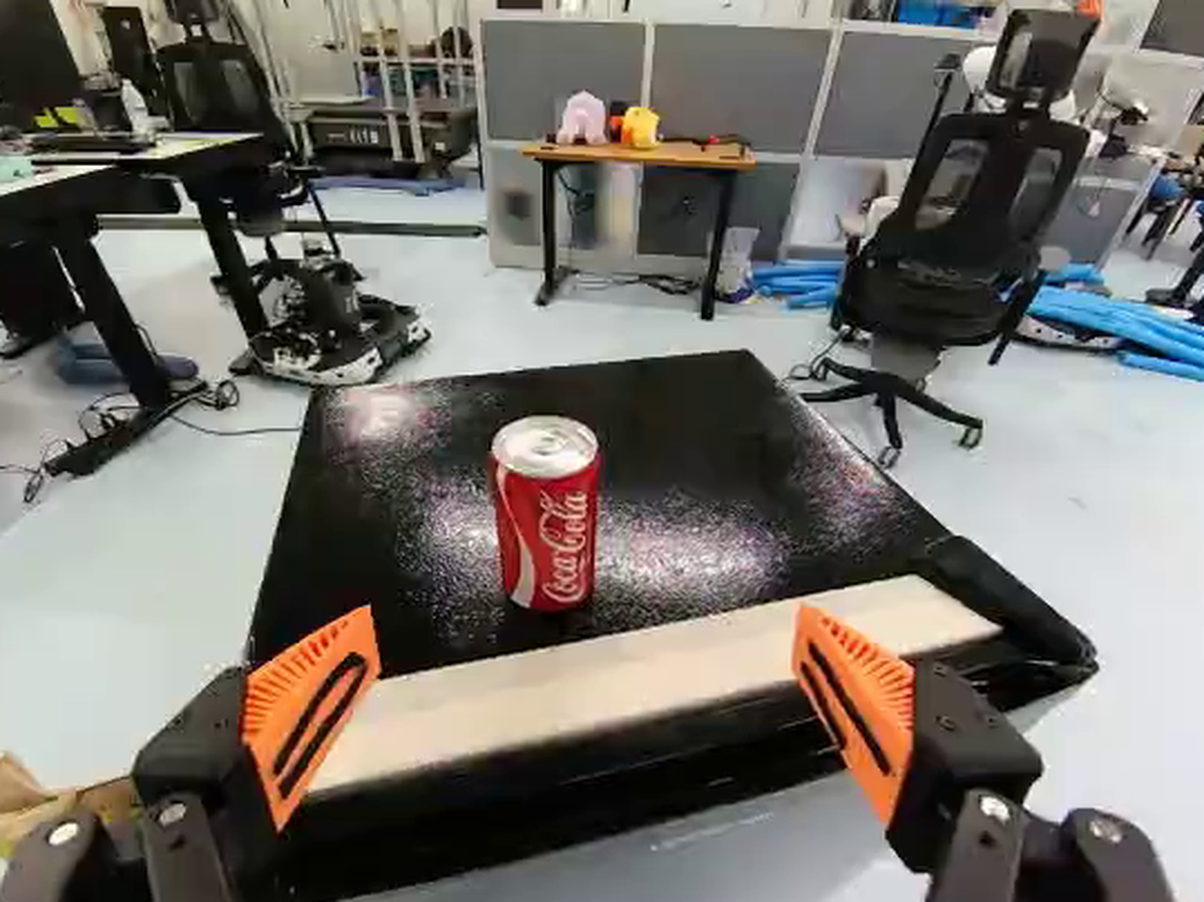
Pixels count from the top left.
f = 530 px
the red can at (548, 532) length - 113 millimeters
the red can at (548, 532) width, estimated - 53 millimeters
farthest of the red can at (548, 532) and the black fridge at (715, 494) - The black fridge
